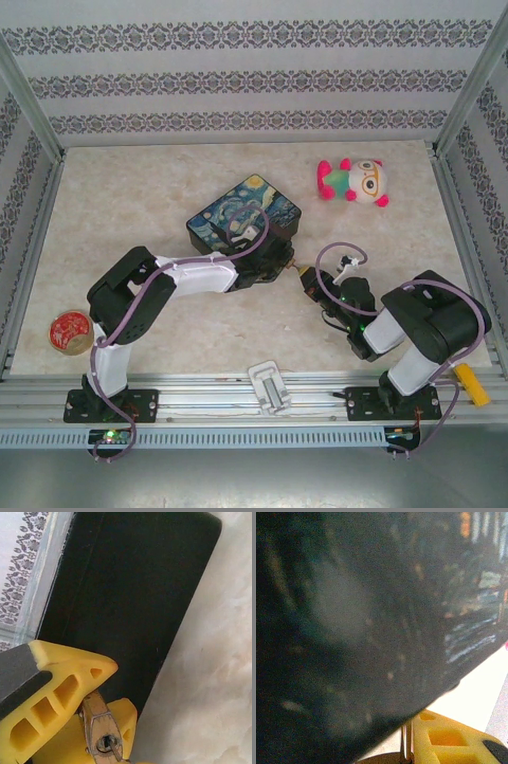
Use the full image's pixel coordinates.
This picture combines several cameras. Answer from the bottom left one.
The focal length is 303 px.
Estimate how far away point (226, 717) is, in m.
0.144
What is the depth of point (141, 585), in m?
0.182
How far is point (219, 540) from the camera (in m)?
0.181
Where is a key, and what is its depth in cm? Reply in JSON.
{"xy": [116, 753], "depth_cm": 12.3}
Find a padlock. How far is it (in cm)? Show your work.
Pixel: (101, 735)
Edges: (84, 734), (116, 722)
Span in pixels = √((116 − 84)² + (734 − 722)²) = 34 px
Actual span ≈ 1.3 cm
Distance from the camera = focal length × actual span / span in pixels = 303 × 1.3 / 34 = 11.6 cm
